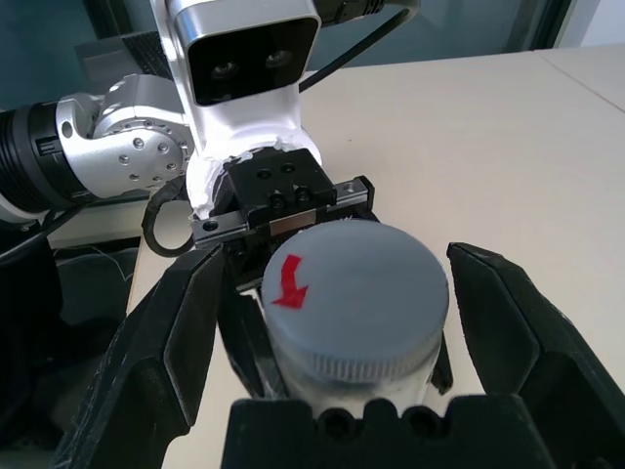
Input: will need to grip the round grey cap at (356, 293), how wide is it
[cm] Tell me briefly.
Output: Just about 5.3 cm.
Input: What's the depth of the round grey cap at (356, 293) in this frame (cm)? Tell me briefly.
Output: Looks like 11.1 cm.
